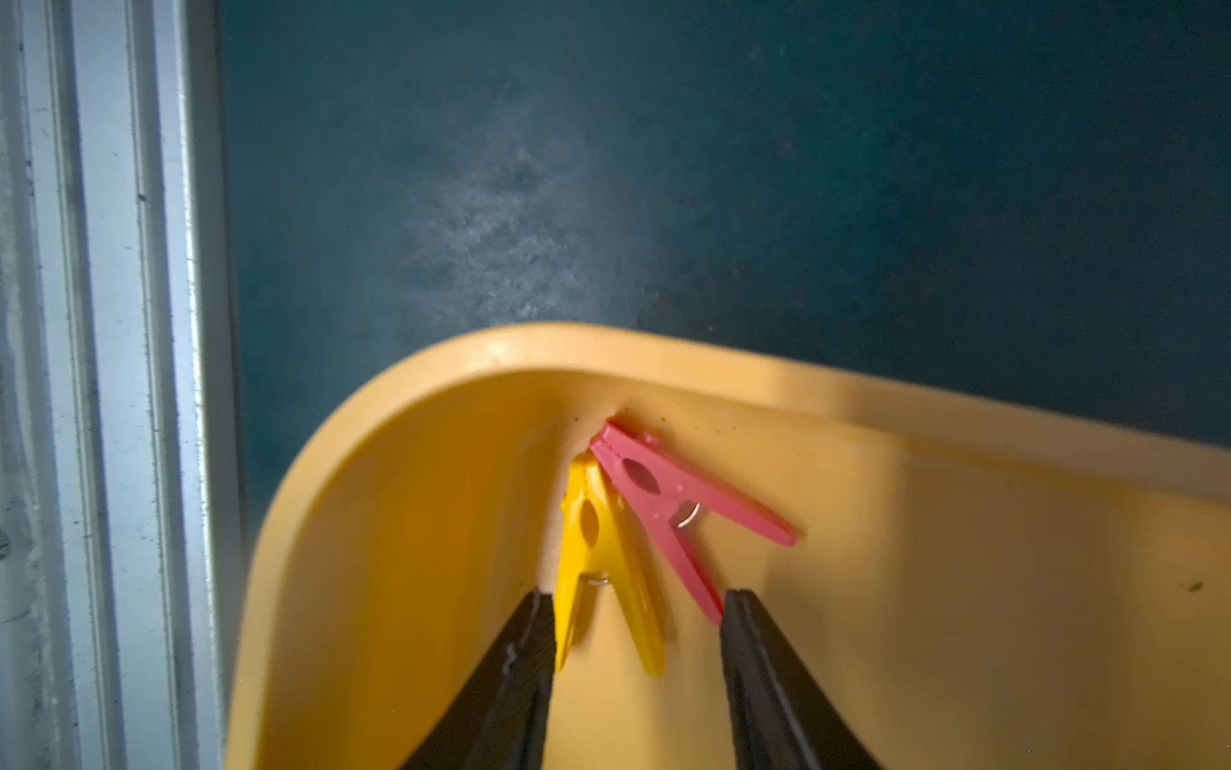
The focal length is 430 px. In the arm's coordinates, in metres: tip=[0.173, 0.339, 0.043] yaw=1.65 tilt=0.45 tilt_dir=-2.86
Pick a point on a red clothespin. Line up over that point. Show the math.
Red clothespin: at (673, 507)
Spot straight below the gripper: (645, 563)
Gap right in the image ≈ 0.008 m
Gap up in the image ≈ 0.016 m
Image right, in the arm's axes = (cos(yaw), sin(yaw)) = (cos(1.65), sin(1.65)) = (-0.079, 0.997)
Image up, in the arm's axes = (-sin(yaw), cos(yaw)) = (-0.997, -0.079)
Move = gap right × image right + gap up × image up = 0.008 × (-0.079, 0.997) + 0.016 × (-0.997, -0.079) = (-0.017, 0.007) m
Goal = tip + move = (0.173, 0.339) + (-0.017, 0.007) = (0.156, 0.346) m
Distance to move = √((-0.017)² + 0.007²) = 0.018 m
Already lined up (within 0.02 m)? 0.018 < 0.02, so yes
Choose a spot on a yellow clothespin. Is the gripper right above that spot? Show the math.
Yellow clothespin: at (601, 560)
Spot straight below the gripper: (645, 563)
Gap right in the image ≈ -0.013 m
Gap up in the image ≈ 0.001 m
Image right, in the arm's axes = (cos(yaw), sin(yaw)) = (cos(1.65), sin(1.65)) = (-0.079, 0.997)
Image up, in the arm's axes = (-sin(yaw), cos(yaw)) = (-0.997, -0.079)
Move = gap right × image right + gap up × image up = -0.013 × (-0.079, 0.997) + 0.001 × (-0.997, -0.079) = (0.000, -0.013) m
Goal = tip + move = (0.173, 0.339) + (0.000, -0.013) = (0.173, 0.326) m
Distance to move = √(0.000² + (-0.013)²) = 0.013 m
Lined up (within 0.02 m)? 0.013 < 0.02, so yes
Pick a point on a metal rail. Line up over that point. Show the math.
Metal rail: at (119, 400)
Spot straight below the gripper: (645, 563)
Gap right in the image ≈ -0.180 m
Gap up in the image ≈ 0.041 m
Image right, in the arm's axes = (cos(yaw), sin(yaw)) = (cos(1.65), sin(1.65)) = (-0.079, 0.997)
Image up, in the arm's axes = (-sin(yaw), cos(yaw)) = (-0.997, -0.079)
Move = gap right × image right + gap up × image up = -0.180 × (-0.079, 0.997) + 0.041 × (-0.997, -0.079) = (-0.027, -0.183) m
Goal = tip + move = (0.173, 0.339) + (-0.027, -0.183) = (0.146, 0.156) m
Distance to move = √((-0.027)² + (-0.183)²) = 0.185 m
Already lined up (within 0.02 m)? 0.185 ≥ 0.02, so no
